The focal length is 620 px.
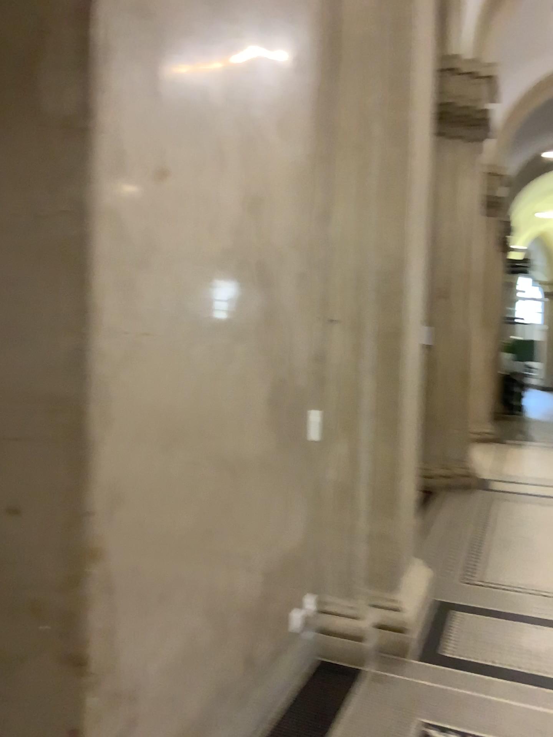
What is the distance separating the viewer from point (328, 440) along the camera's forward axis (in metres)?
3.02

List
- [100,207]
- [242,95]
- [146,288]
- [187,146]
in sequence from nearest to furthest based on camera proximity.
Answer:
[100,207] → [146,288] → [187,146] → [242,95]

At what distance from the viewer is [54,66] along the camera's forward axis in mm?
1423

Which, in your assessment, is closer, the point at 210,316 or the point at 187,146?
the point at 187,146

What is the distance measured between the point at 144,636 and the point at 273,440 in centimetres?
97

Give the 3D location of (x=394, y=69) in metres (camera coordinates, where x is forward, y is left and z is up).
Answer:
(3.11, -0.59, 1.50)

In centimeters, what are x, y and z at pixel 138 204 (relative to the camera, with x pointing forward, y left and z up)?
(156, 35, 41)

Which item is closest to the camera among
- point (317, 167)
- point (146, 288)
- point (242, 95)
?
point (146, 288)

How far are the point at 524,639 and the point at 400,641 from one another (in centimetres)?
76

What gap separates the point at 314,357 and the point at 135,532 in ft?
4.72

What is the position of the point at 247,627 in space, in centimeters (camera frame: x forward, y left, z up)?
(228, 11, -97)

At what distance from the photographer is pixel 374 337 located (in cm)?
313

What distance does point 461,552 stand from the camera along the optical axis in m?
4.62

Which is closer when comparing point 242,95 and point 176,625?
point 176,625

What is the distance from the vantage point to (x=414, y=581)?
10.7 feet

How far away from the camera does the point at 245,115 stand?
6.88 feet

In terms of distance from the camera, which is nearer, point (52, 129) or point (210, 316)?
point (52, 129)

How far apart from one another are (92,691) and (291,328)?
1531mm

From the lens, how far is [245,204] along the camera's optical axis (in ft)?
6.96

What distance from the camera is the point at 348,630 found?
3.03 meters

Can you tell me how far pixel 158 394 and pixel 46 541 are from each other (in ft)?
1.50

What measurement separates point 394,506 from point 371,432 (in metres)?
0.42

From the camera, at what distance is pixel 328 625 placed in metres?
3.02
